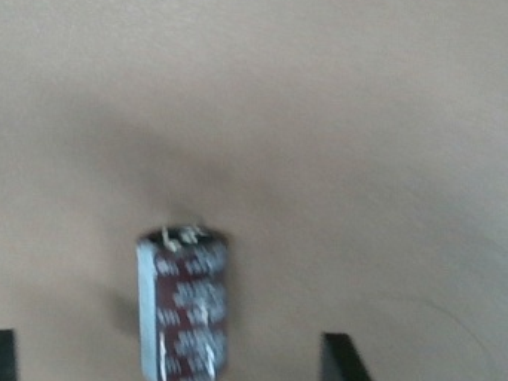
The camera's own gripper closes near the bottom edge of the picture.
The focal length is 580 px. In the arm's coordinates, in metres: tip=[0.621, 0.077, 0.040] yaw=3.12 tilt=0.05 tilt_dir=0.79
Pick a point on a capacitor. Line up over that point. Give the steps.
Capacitor: pixel (180, 259)
Where the gripper would land: (173, 339)
Error right in the image: about 0.002 m
Error up in the image: about 0.025 m
Image right, in the arm's axes = (cos(yaw), sin(yaw)) = (cos(3.12), sin(3.12)) = (-1.000, 0.022)
Image up, in the arm's axes = (-sin(yaw), cos(yaw)) = (-0.022, -1.000)
Move = error right * image right + error up * image up = 0.002 * (-1.000, 0.022) + 0.025 * (-0.022, -1.000) = (-0.003, -0.025) m
Target = tip + move = (0.621, 0.077) + (-0.003, -0.025) = (0.618, 0.052) m
Distance to move = sqrt((-0.003)^2 + (-0.025)^2) = 0.025 m
Already lined up (within 0.02 m)? 0.025 >= 0.02, so no
